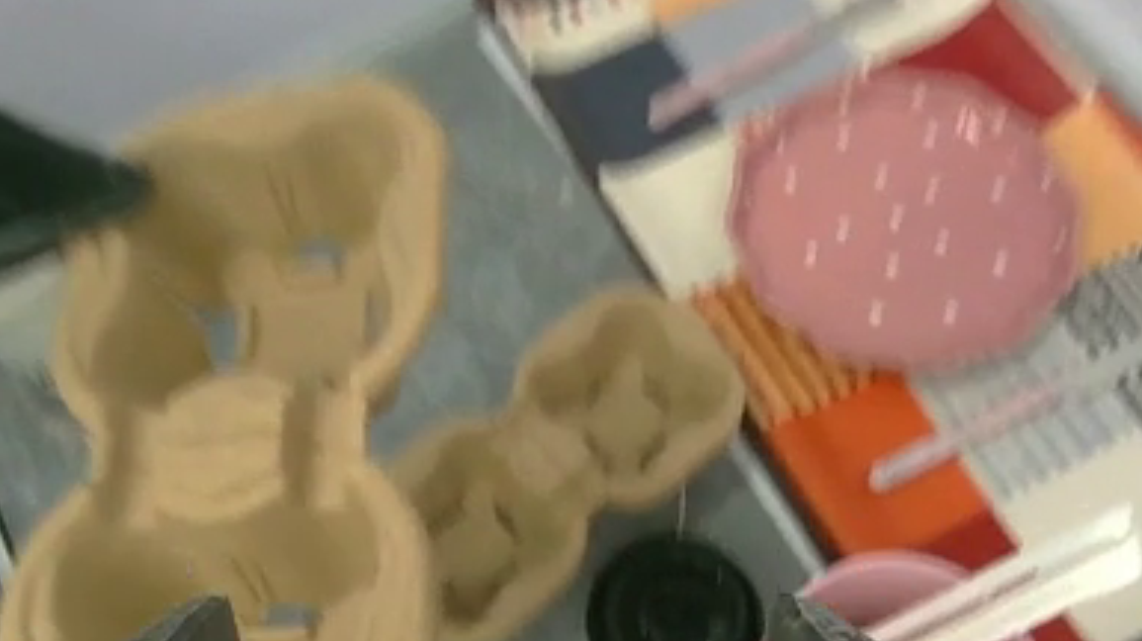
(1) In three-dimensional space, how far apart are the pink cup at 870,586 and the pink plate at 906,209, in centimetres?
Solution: approximately 29.8 cm
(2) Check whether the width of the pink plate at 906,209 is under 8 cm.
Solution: no
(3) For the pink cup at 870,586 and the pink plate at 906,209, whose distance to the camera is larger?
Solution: the pink plate
